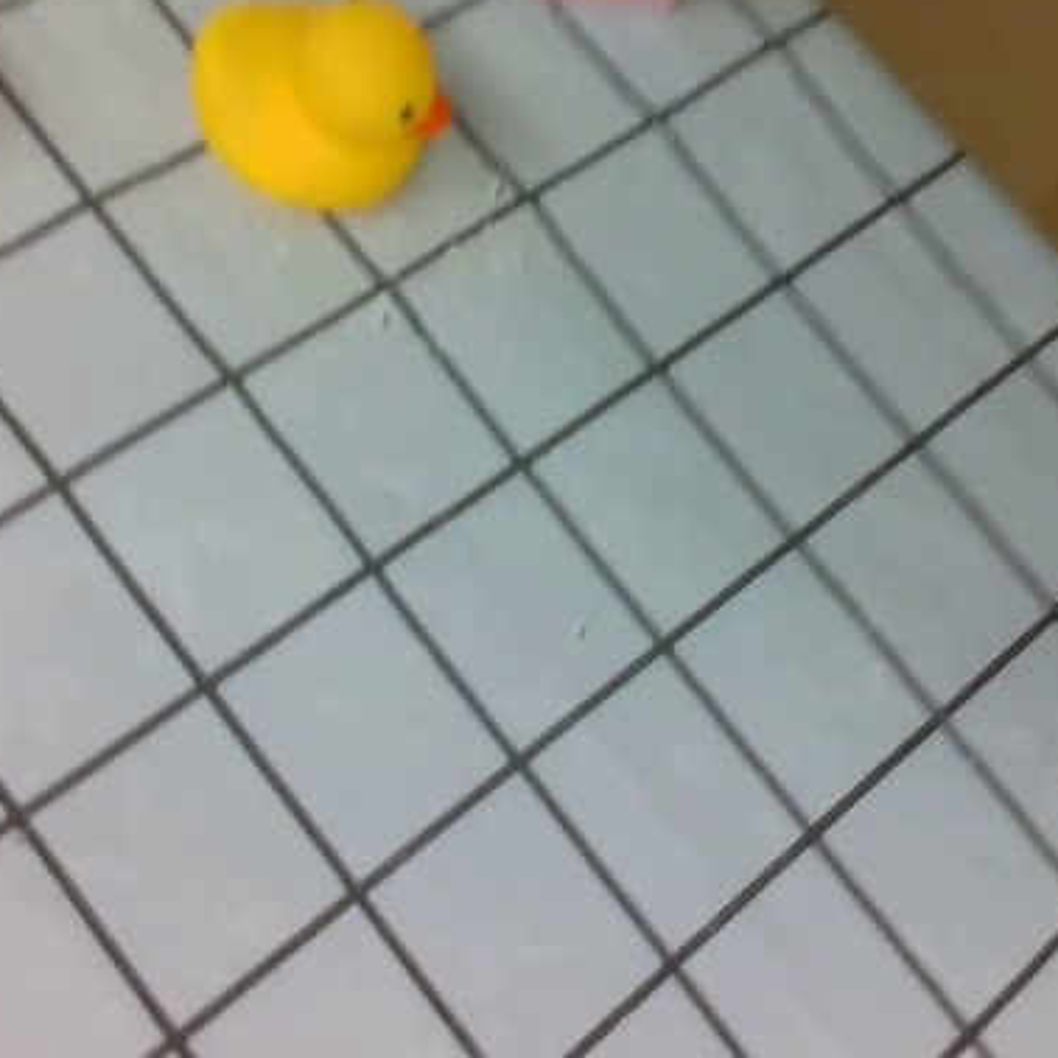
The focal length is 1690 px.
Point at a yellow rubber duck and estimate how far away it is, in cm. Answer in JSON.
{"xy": [320, 104], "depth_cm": 33.8}
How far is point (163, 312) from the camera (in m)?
0.346
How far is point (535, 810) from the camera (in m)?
0.330
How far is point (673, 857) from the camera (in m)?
0.335
